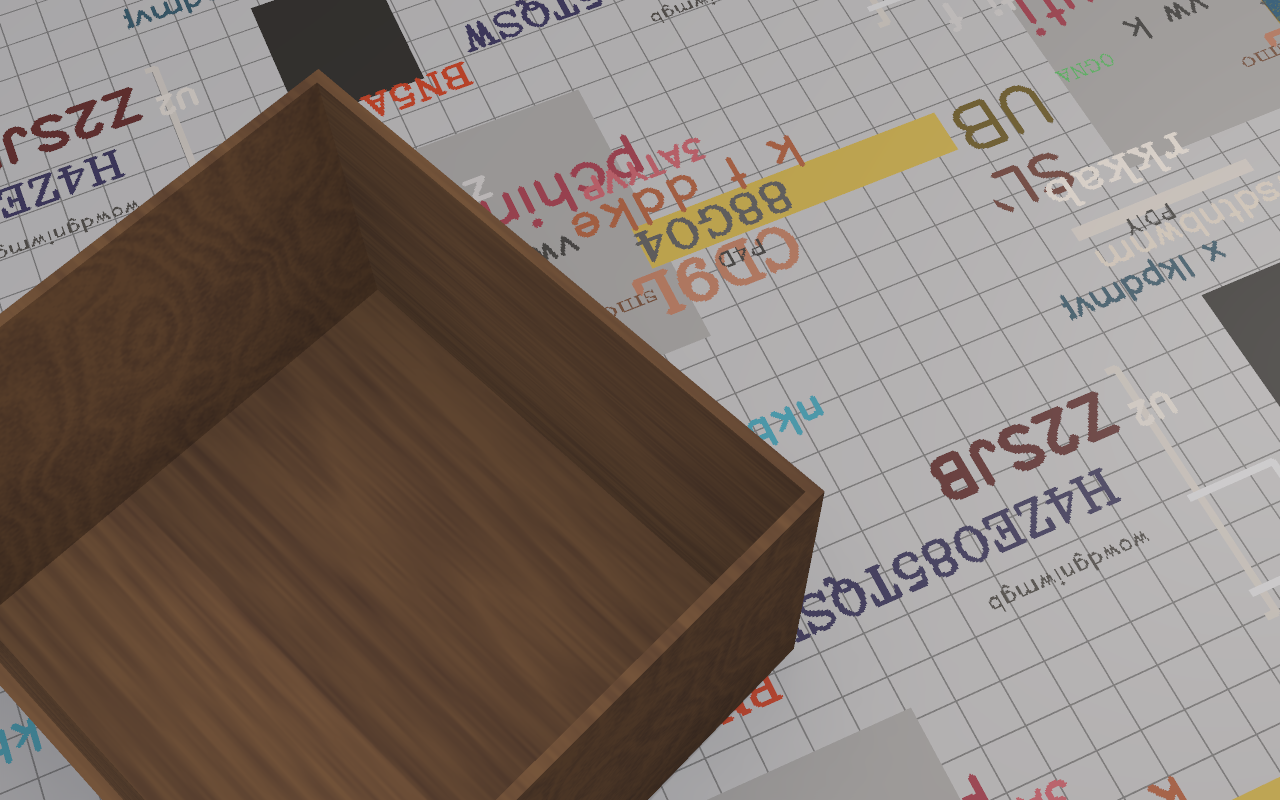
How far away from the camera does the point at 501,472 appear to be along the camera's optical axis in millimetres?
387

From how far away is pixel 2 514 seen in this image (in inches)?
13.91

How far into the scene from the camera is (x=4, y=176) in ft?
1.413

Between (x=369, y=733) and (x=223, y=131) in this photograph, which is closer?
(x=369, y=733)

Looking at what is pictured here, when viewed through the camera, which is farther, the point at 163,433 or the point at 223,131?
the point at 223,131

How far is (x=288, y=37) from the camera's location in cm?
45.0

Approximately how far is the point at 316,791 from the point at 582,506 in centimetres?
8.4

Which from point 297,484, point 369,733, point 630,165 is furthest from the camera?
point 630,165

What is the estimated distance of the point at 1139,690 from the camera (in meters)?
0.365

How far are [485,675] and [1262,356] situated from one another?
19.6cm

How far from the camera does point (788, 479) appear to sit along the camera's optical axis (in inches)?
11.77

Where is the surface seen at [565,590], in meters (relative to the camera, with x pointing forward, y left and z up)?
(0.374, 0.016, -0.042)

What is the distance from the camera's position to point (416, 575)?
1.234ft

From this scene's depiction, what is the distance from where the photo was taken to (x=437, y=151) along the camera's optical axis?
1.418ft

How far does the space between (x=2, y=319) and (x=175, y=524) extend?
0.081 metres

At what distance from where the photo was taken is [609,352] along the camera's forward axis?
12.67 inches

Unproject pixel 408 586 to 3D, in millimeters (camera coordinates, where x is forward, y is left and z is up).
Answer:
(375, 51, -41)

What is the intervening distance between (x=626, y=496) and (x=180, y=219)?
11.2 centimetres

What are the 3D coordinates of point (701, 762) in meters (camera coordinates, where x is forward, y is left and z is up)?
(0.359, -0.013, -0.076)

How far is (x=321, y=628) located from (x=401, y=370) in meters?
0.065

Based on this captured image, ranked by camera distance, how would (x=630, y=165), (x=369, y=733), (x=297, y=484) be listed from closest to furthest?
(x=369, y=733), (x=297, y=484), (x=630, y=165)

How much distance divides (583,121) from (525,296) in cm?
11.3
